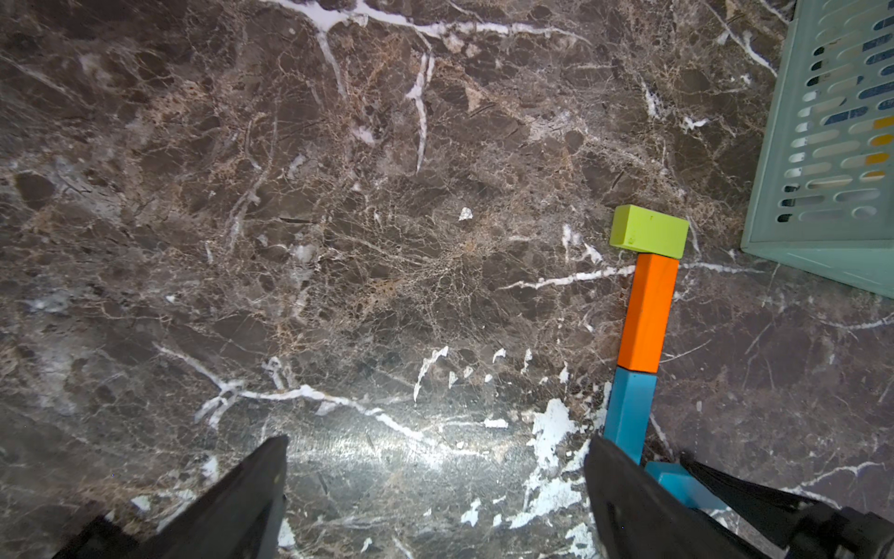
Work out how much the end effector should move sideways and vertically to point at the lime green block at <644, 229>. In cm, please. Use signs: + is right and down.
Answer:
(16.3, -1.0)
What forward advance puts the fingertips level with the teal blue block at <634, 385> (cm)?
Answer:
12.9
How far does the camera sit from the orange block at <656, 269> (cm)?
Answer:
25.2
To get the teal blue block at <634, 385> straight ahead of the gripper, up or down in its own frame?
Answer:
down
